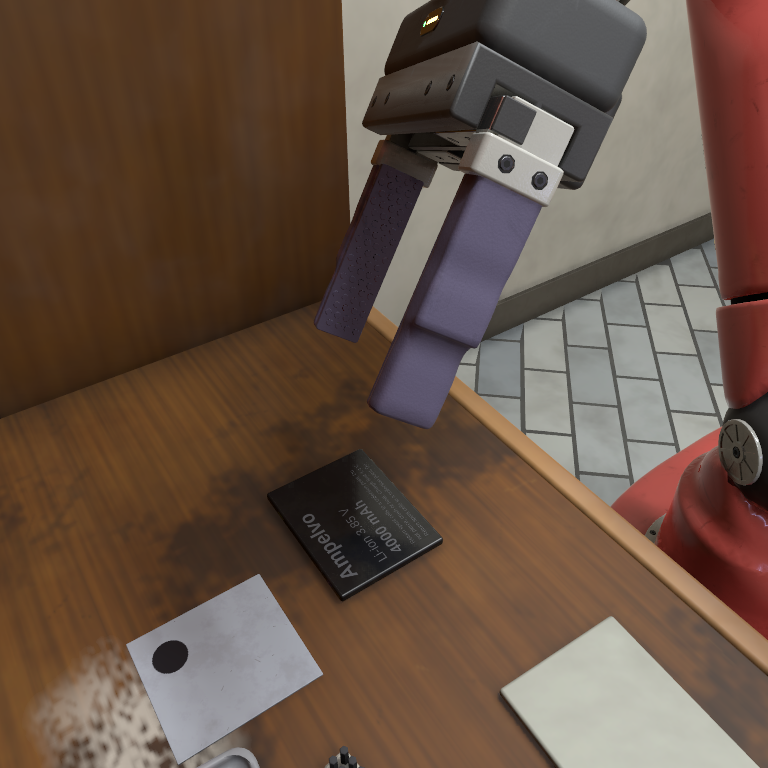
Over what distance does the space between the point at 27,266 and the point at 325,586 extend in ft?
0.71

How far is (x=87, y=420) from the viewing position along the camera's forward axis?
39.1 cm

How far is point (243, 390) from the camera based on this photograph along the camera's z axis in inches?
16.12

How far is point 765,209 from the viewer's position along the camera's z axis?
494 mm

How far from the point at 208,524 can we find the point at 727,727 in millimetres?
230

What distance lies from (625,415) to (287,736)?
132.5cm

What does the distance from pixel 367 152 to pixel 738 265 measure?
0.81 meters

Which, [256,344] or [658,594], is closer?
[658,594]

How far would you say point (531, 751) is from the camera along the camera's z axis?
25.7cm

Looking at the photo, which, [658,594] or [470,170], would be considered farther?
[658,594]

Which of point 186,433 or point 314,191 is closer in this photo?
point 186,433

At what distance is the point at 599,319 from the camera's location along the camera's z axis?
1.73 m

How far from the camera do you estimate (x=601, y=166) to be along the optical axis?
1.58 meters

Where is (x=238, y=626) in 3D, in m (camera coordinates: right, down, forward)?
(-0.060, 0.100, 0.295)

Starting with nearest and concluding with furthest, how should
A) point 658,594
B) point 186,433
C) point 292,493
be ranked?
1. point 658,594
2. point 292,493
3. point 186,433

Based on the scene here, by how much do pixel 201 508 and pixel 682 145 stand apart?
1714mm

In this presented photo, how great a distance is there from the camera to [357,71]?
3.649ft

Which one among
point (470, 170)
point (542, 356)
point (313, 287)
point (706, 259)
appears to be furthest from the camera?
point (706, 259)

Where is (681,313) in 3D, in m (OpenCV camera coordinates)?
(0.731, -0.173, 1.750)

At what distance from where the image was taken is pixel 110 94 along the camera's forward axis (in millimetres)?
335

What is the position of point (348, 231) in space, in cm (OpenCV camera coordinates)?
(-1.5, -6.6, 30.8)

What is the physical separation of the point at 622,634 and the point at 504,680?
53 mm

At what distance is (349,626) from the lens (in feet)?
0.97
